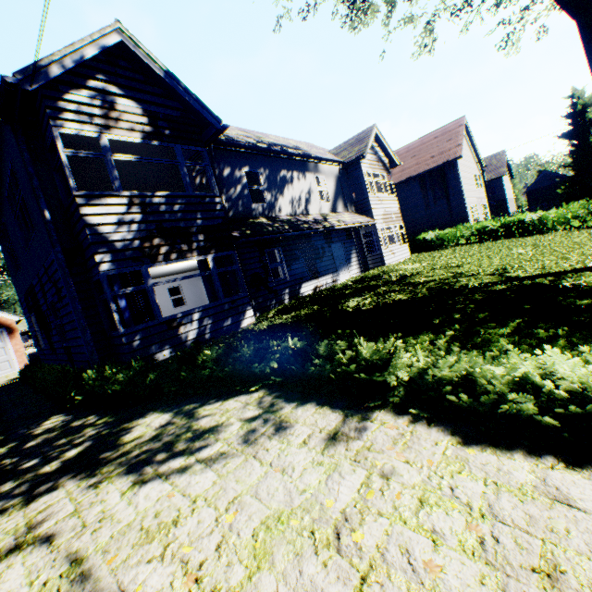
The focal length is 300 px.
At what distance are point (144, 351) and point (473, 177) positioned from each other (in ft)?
111

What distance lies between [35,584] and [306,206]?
14.8m

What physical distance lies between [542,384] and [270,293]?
10262 mm

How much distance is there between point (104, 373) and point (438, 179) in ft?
95.4

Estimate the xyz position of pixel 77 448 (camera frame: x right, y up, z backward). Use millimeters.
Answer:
(-3594, -2500, -4863)

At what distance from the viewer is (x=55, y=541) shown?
287 cm

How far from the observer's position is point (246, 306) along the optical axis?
10211 mm

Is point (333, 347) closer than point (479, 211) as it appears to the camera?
Yes

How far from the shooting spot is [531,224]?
20.4 m

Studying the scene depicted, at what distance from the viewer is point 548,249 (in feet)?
44.1

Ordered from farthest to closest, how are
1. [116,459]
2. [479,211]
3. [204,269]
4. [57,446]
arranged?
[479,211]
[204,269]
[57,446]
[116,459]

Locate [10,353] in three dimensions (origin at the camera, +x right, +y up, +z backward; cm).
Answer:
(-1924, -390, -1995)

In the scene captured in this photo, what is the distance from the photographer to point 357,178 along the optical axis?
22.8 m

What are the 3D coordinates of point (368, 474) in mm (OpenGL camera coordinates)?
(715, -1763, -2916)

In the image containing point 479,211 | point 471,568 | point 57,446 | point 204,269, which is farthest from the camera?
point 479,211

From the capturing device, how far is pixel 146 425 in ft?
16.5

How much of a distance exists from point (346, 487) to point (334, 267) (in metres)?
14.0

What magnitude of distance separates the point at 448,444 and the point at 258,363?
3.31m

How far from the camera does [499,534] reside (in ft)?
7.06

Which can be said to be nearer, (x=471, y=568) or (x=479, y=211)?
(x=471, y=568)

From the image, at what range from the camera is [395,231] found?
21.0 meters

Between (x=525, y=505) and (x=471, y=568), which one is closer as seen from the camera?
(x=471, y=568)

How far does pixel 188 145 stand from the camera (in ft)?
31.0
